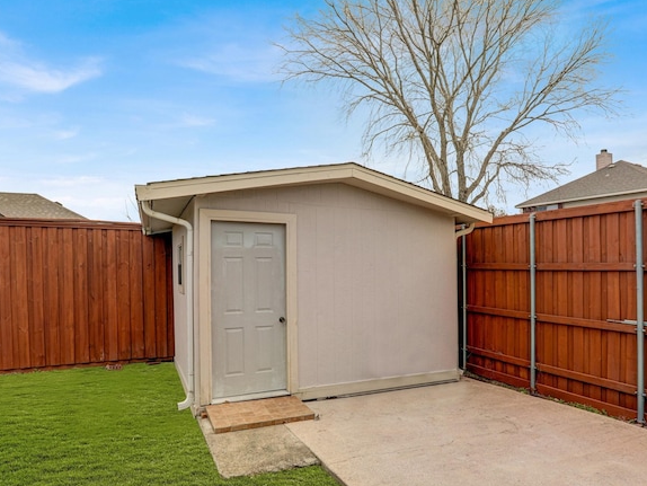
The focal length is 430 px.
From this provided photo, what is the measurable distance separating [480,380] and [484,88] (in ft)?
30.8

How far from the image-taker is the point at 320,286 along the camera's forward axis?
203 inches

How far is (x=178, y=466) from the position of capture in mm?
3225

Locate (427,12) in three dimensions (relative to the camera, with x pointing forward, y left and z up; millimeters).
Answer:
(11826, -2859, 6286)

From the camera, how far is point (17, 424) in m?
4.10

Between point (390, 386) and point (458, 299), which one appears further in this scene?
point (458, 299)

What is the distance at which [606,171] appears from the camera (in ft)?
48.5

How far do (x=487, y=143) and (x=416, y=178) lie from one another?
224 cm

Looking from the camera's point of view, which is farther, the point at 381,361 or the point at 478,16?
the point at 478,16

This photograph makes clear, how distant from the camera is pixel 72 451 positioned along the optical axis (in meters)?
3.47

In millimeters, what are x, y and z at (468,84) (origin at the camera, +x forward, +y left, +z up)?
(12396, -4188, 4584)

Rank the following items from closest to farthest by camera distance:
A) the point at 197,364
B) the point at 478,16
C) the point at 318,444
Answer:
the point at 318,444
the point at 197,364
the point at 478,16

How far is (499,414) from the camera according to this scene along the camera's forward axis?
442 centimetres

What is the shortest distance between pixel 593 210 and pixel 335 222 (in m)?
2.82

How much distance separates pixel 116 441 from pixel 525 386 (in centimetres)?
460

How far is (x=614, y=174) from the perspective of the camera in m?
14.3

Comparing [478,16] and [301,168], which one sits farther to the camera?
[478,16]

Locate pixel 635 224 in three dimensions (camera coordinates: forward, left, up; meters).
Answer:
(4.06, -3.00, 0.17)

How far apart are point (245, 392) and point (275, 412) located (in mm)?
560

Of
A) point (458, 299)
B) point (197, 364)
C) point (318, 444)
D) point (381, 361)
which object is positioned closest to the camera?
point (318, 444)

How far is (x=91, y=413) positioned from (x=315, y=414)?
90.9 inches

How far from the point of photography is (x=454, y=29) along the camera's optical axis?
11951mm

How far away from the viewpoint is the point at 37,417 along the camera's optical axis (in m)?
4.30
